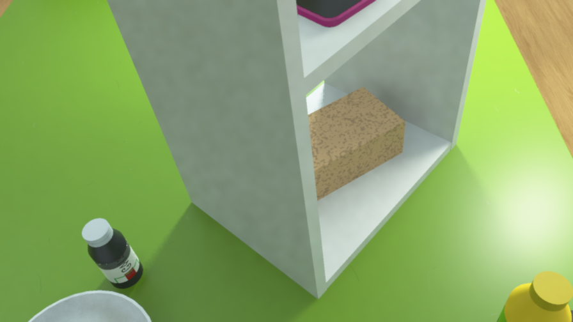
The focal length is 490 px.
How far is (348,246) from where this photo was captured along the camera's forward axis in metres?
0.594

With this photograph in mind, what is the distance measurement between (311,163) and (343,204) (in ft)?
0.791

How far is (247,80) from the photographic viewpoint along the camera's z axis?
36.9 centimetres

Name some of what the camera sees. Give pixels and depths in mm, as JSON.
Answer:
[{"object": "bottle", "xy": [112, 253], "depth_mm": 557}]

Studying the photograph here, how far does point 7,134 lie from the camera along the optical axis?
83.0 cm

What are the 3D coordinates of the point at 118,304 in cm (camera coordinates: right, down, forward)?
(-19.0, 16.2, 55.7)

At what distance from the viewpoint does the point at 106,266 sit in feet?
1.858

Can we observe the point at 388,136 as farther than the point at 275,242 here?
Yes

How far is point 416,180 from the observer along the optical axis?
649 mm

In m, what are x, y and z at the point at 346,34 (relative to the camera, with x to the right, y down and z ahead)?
(0.046, -0.097, 0.375)

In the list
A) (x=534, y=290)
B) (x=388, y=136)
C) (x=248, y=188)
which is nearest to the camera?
(x=534, y=290)

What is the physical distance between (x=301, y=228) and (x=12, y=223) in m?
0.462

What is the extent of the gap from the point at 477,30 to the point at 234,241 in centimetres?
38.7

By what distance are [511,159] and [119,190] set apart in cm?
55.6

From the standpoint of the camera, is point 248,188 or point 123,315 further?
point 123,315

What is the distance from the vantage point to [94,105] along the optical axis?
85.7 cm

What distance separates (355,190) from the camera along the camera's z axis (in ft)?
2.132

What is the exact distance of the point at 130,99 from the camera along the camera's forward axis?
0.857m
